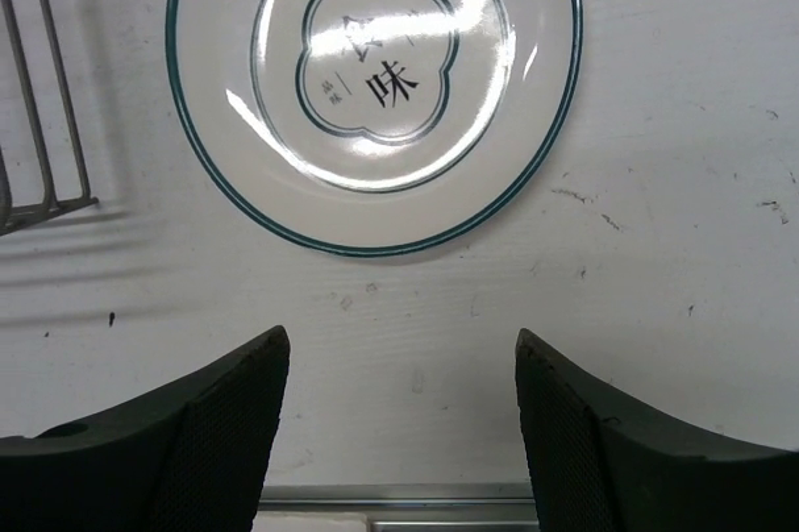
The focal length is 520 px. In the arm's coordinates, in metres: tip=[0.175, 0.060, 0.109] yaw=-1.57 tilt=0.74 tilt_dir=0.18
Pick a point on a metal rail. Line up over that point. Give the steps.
Metal rail: pixel (448, 499)
Going straight down, the gripper lands at: (442, 286)
Gap right in the image ≈ 0.005 m
Gap up in the image ≈ -0.114 m
Image right, in the arm's axes = (cos(yaw), sin(yaw)) = (cos(-1.57), sin(-1.57)) = (0.001, -1.000)
Image up, in the arm's axes = (-sin(yaw), cos(yaw)) = (1.000, 0.001)
Move = gap right · image right + gap up · image up = 0.005 · (0.001, -1.000) + (-0.114) · (1.000, 0.001) = (-0.114, -0.005) m
Target = tip + move = (0.175, 0.060) + (-0.114, -0.005) = (0.061, 0.055) m
Distance to move = √((-0.114)² + (-0.005)²) = 0.114 m
Lined up before moving (within 0.02 m)? 0.114 ≥ 0.02, so no
